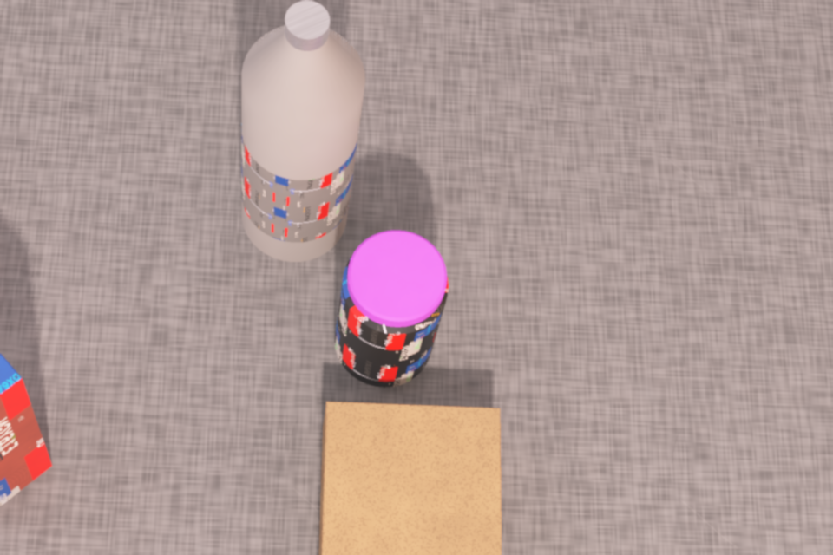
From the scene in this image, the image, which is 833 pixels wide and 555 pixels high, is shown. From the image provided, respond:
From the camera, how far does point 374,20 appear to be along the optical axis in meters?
1.54

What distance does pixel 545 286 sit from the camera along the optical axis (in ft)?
4.79

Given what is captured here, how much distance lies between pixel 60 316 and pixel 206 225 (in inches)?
5.53

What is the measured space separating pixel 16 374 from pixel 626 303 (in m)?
0.53

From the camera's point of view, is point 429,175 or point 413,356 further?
point 429,175

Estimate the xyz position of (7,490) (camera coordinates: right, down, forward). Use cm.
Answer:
(-30.9, 16.1, 132.9)

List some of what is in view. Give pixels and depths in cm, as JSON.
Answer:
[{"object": "bottle", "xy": [299, 135], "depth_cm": 123.8}]

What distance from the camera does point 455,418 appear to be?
1.34m

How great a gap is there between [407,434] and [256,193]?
0.718 feet

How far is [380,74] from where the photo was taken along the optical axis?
1.52 m

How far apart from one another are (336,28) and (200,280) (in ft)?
0.87

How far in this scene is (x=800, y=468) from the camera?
1.42 m

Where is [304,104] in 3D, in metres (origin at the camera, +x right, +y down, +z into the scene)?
(-0.077, -0.120, 1.219)

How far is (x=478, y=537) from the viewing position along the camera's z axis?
1305 millimetres

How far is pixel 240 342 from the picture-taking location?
1415 millimetres

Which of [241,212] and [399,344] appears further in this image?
[241,212]

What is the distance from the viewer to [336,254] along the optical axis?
1453 mm

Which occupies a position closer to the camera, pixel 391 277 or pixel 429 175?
pixel 391 277
